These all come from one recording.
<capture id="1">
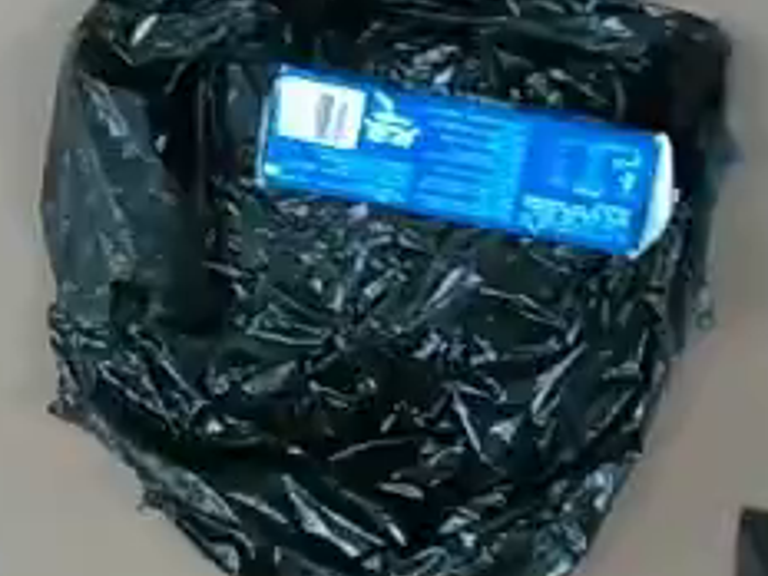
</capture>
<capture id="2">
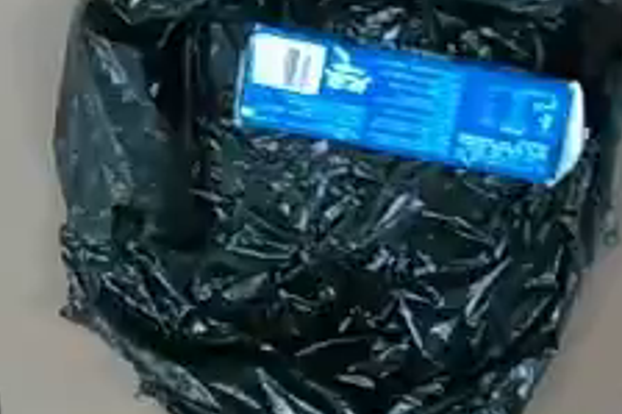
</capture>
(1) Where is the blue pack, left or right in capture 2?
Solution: right
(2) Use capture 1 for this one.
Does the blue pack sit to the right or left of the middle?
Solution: right
